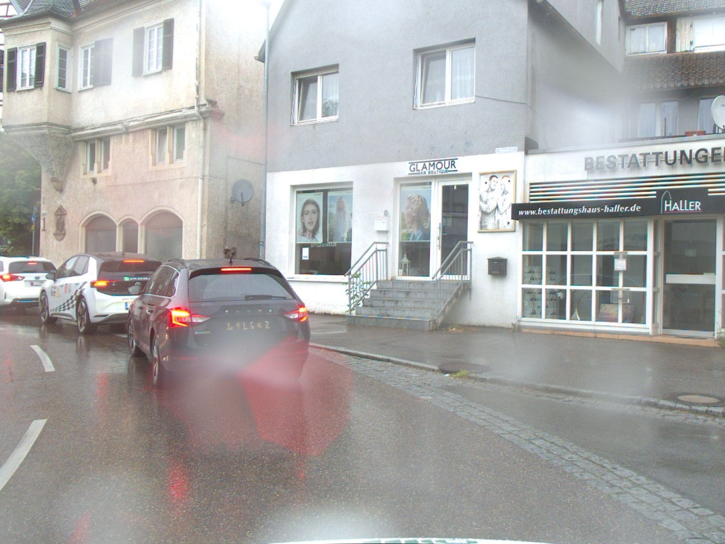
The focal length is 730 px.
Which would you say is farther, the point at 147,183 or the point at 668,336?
the point at 147,183

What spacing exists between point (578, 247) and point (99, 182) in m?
17.2

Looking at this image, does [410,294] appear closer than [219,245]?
Yes

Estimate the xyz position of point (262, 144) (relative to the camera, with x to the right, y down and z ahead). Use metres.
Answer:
(-3.27, -3.96, 23.89)

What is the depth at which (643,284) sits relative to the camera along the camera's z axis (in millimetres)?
14579

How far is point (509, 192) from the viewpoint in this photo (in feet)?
52.0

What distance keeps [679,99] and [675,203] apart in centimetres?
1161

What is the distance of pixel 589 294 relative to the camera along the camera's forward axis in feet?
49.6

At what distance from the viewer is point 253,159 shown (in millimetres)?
23465

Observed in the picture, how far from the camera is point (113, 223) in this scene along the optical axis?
25.4 m

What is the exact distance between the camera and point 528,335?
47.4 ft

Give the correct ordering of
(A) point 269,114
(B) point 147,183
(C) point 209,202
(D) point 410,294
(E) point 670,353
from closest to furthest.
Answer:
1. (E) point 670,353
2. (D) point 410,294
3. (A) point 269,114
4. (C) point 209,202
5. (B) point 147,183

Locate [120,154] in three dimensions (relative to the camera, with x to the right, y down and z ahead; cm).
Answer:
(-810, -376, 2477)

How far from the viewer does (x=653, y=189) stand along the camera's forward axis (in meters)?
14.8

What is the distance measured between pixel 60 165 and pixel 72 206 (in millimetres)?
1455

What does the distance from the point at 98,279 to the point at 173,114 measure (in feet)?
31.5

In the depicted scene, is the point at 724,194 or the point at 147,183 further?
the point at 147,183

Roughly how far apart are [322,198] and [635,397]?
12.3 m

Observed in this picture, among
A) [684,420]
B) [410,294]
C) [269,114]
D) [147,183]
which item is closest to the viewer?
[684,420]

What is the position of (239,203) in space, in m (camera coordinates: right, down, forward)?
(-3.84, -2.02, 22.90)

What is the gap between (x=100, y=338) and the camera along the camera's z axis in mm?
14101

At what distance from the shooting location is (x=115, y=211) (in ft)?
81.9

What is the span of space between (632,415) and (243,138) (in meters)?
17.7
